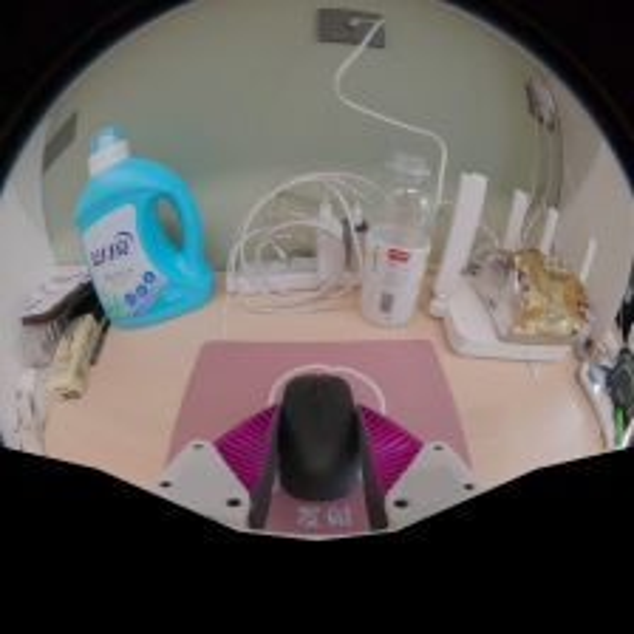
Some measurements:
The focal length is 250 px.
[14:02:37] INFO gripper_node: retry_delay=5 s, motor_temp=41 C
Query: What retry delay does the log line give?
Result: 5 s
Query: Find the depth of point <244, 301>. (Unit: centimetres)
Result: 30.6 cm.
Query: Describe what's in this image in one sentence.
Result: A gripper is around a black computer mouse over a pink mat on a light wood desk, with a blue jug, a coiled white cable, a clear bottle and a white router with a gold packet on it behind.
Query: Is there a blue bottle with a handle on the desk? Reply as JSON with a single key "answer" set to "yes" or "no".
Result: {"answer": "yes"}
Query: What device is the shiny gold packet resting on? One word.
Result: router
